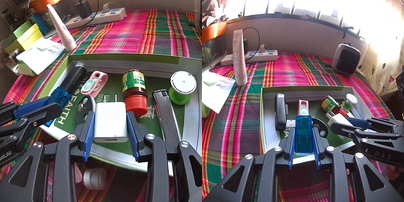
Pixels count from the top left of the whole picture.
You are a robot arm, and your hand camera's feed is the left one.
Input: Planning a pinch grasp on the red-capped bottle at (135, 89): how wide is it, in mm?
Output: 30 millimeters
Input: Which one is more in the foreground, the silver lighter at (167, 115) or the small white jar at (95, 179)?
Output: the small white jar
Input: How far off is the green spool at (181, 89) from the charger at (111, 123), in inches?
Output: 3.4 inches
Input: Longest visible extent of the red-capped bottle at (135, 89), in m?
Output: 0.060 meters
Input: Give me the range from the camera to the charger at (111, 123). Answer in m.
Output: 0.105 meters
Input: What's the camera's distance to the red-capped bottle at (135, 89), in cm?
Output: 13.3 centimeters
